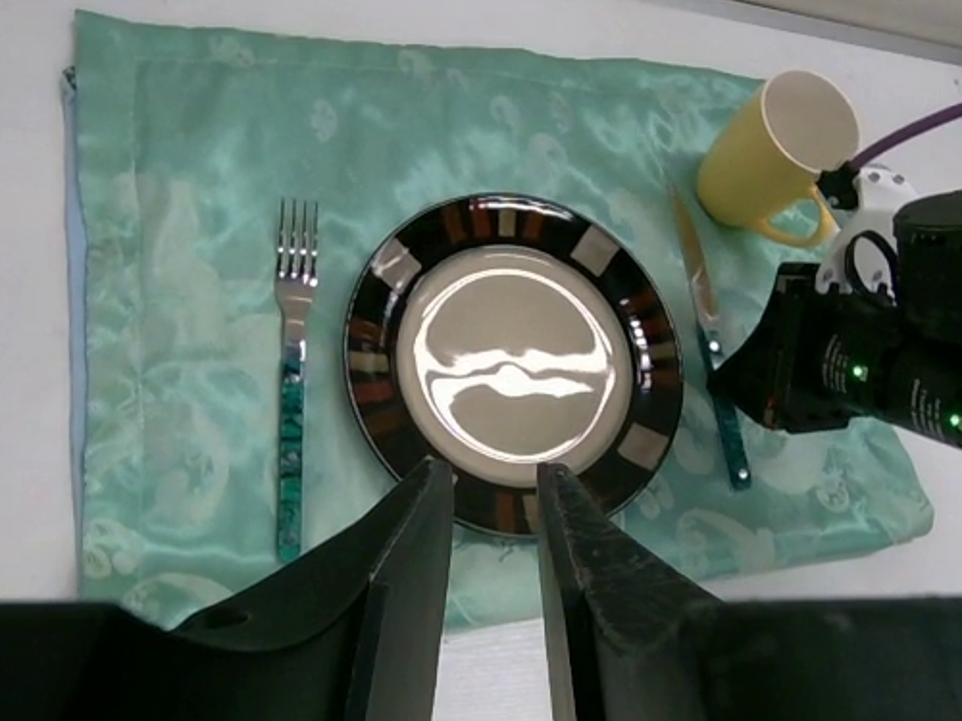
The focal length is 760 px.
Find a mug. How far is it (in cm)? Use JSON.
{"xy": [793, 131], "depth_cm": 52.9}
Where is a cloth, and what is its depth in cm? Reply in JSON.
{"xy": [202, 124], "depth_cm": 45.7}
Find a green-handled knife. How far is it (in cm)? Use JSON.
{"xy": [695, 262], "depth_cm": 55.0}
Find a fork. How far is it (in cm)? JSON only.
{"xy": [297, 227], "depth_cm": 46.0}
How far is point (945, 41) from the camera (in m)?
0.741
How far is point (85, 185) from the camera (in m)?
0.428
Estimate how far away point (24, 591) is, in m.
0.377
